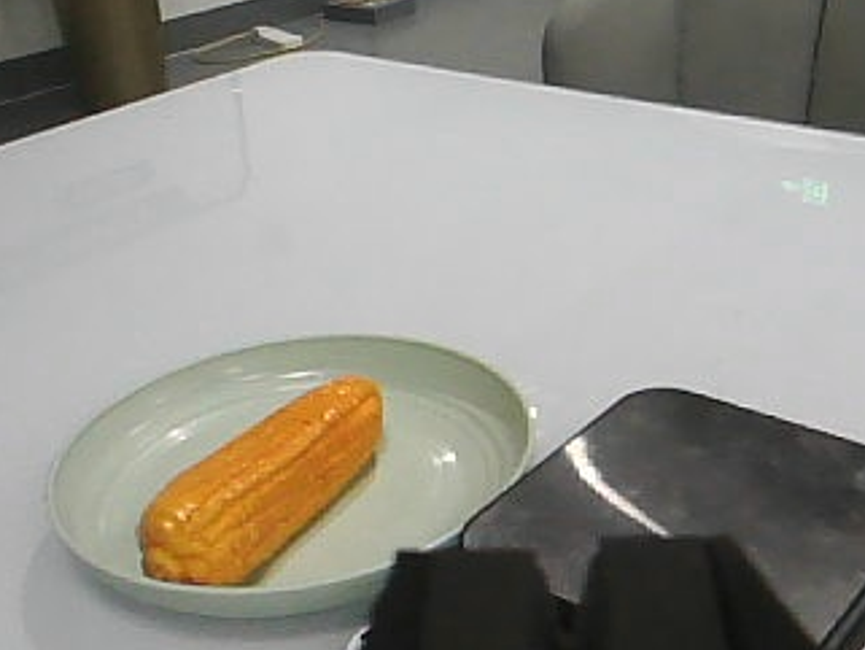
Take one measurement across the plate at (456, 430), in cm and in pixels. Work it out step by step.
Actual span ≈ 19.2 cm
Opposite edges: (50, 512), (530, 443)
Span in the image = √((530 − 50)² + (512 − 443)²) = 485 px
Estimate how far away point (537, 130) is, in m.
1.006
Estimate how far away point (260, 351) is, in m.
0.631
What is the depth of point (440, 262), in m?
0.786
